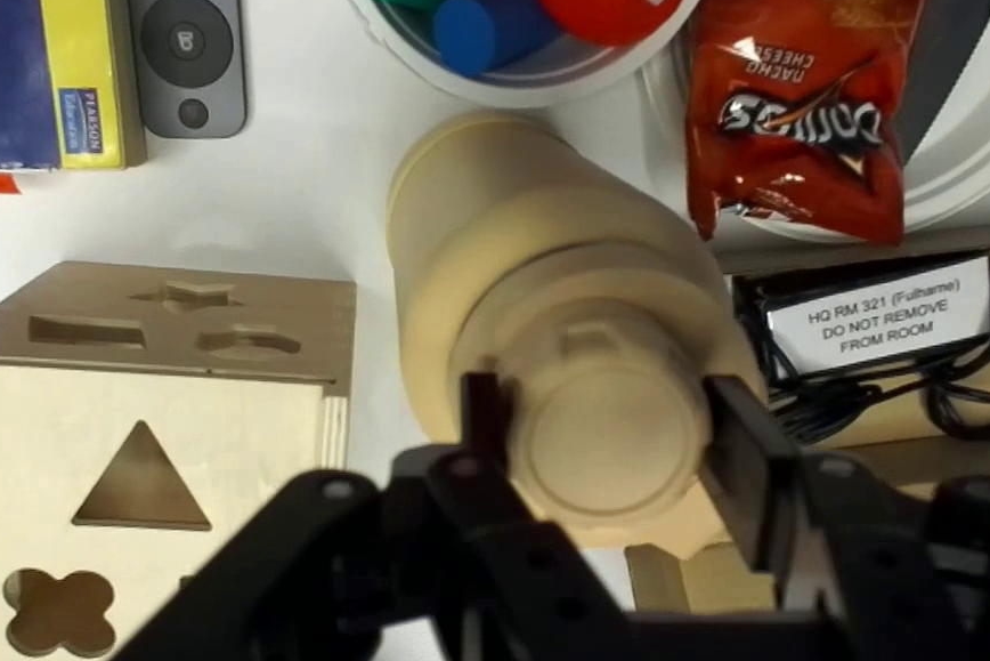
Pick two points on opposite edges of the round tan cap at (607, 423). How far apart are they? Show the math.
Physical span ≈ 4.3 cm
Endpoints: (596, 302), (618, 525)
Span in the image = √((618 - 596)² + (525 - 302)²) = 224 px
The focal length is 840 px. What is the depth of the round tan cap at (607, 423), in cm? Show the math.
Distance = focal length · physical span / span in the image = 840 · 4.3 / 224 = 16.1 cm
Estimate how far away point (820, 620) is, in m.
0.096
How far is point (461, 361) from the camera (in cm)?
18.7
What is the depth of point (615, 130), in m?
0.393
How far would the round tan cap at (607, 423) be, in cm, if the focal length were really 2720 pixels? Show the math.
Distance = focal length · physical span / span in the image = 2720 · 4.3 / 224 = 52.2 cm
